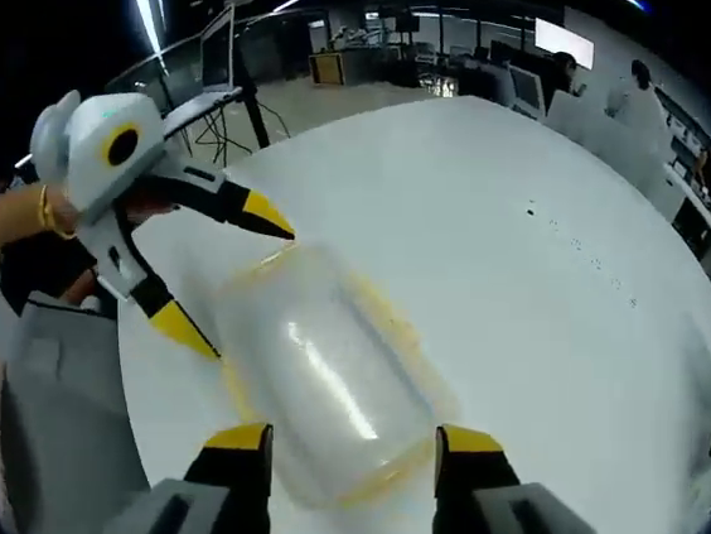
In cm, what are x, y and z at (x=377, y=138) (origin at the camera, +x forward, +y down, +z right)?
(50.4, -26.8, 4.6)

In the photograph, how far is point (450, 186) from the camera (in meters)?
0.371

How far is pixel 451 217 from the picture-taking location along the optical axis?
323 mm

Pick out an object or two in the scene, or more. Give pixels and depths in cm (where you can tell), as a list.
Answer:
- big white table (538, 317): 22.2 cm
- clear plastic food container (324, 374)

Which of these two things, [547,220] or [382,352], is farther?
[547,220]

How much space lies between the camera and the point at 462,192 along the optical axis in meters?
0.359

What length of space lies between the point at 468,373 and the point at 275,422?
16.8 cm

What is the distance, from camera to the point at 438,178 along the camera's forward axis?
0.386 metres

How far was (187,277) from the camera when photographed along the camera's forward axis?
11.98 inches

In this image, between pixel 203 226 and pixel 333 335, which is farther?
pixel 203 226

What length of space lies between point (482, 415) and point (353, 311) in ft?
0.493

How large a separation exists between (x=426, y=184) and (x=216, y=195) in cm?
30.1

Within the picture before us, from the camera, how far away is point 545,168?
0.423 metres

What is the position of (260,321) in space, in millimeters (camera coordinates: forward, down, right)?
(248, 53, -95)

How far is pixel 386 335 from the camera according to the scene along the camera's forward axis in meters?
0.229

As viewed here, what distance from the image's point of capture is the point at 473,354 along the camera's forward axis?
208 millimetres

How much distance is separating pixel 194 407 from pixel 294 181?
35.6 cm

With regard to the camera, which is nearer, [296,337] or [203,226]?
[296,337]
